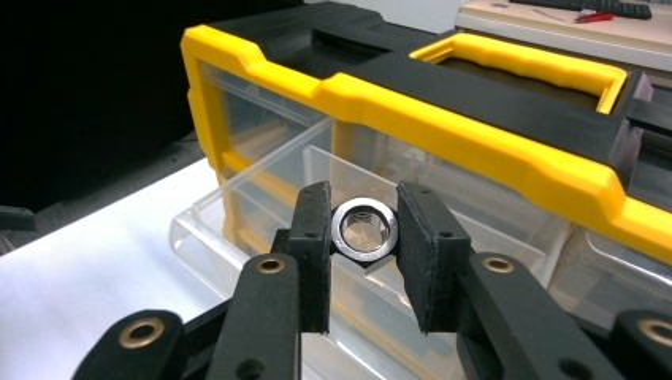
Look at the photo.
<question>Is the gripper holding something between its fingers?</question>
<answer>Yes, a metal ring-shaped part.</answer>
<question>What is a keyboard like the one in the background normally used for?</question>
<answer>Typing on a computer.</answer>
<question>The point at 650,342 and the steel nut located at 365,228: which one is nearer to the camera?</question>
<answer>the point at 650,342</answer>
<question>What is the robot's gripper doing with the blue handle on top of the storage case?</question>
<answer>The handle is yellow, and the gripper isn't touching it.</answer>
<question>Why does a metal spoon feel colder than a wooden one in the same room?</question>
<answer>Metal conducts heat away from your hand faster than wood does.</answer>
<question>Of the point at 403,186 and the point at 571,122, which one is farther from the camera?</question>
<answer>the point at 571,122</answer>
